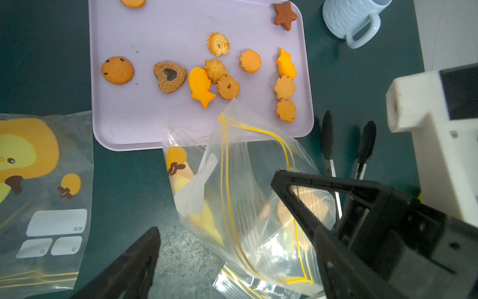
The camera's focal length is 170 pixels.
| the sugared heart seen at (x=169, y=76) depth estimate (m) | 0.276 |
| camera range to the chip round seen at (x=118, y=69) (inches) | 10.2 |
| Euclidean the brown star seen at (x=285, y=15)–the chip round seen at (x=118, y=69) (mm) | 321 |
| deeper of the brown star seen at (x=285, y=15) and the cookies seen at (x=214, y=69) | brown star |
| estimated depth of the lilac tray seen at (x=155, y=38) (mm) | 281 |
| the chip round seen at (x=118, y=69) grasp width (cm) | 4.4 |
